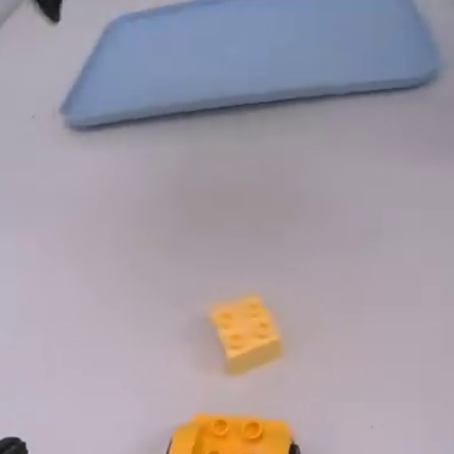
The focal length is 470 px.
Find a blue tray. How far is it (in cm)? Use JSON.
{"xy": [260, 59], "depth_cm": 50.2}
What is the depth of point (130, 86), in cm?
50.9
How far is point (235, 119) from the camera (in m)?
0.448
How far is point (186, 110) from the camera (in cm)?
45.8
